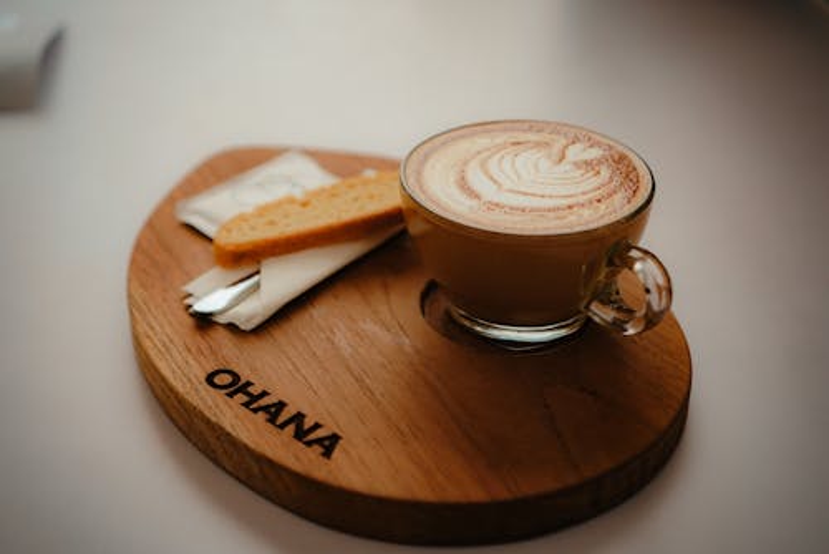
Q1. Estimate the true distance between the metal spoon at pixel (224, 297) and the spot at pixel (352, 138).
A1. About 8.9 inches.

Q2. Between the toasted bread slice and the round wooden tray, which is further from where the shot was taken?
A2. The toasted bread slice.

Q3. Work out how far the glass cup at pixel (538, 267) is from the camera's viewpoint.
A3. About 20.8 inches.

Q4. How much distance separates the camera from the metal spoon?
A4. About 22.9 inches.

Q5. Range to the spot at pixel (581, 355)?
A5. About 21.7 inches.

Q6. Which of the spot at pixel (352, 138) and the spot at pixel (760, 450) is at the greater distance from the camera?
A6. The spot at pixel (352, 138).

